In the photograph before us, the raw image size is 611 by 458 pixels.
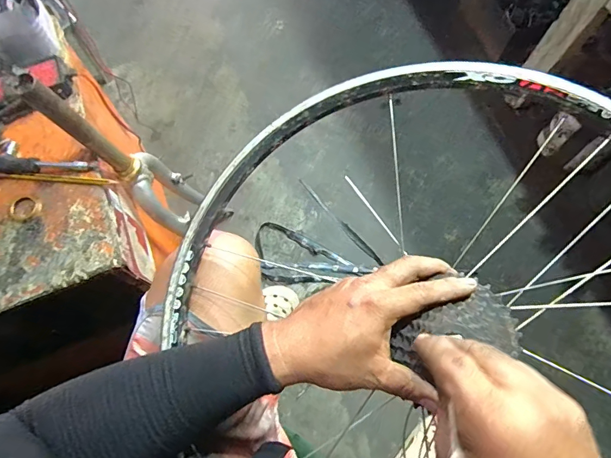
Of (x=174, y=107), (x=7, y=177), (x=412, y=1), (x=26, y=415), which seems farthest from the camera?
(x=412, y=1)

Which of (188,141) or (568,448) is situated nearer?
(568,448)

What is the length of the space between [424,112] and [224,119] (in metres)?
0.561

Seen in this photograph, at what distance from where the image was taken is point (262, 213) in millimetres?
1069

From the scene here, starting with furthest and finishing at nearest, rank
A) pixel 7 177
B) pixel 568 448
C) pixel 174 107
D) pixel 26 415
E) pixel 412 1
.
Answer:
pixel 412 1 > pixel 174 107 > pixel 7 177 > pixel 26 415 > pixel 568 448

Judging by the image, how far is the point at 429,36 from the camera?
1.298 m

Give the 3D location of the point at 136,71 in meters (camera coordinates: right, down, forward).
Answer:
(-0.500, -0.465, 1.230)

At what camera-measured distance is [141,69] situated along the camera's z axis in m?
1.234

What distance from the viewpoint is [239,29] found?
4.085 ft

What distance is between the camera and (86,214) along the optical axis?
559mm

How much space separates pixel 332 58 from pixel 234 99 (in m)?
0.335

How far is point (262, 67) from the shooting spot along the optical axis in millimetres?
1245

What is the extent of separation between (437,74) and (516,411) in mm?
345

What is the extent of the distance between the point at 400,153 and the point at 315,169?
0.234m

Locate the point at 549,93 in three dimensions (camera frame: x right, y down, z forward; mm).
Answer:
(248, -138, 424)

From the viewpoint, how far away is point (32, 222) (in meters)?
0.557

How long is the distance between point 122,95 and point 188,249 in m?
0.925

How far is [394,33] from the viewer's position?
4.254 ft

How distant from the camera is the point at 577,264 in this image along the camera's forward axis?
1.044m

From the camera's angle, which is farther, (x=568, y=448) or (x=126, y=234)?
(x=126, y=234)

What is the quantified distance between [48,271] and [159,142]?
699mm

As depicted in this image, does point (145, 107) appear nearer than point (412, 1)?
Yes

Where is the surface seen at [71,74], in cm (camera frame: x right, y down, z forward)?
(-34.6, -22.9, 61.5)
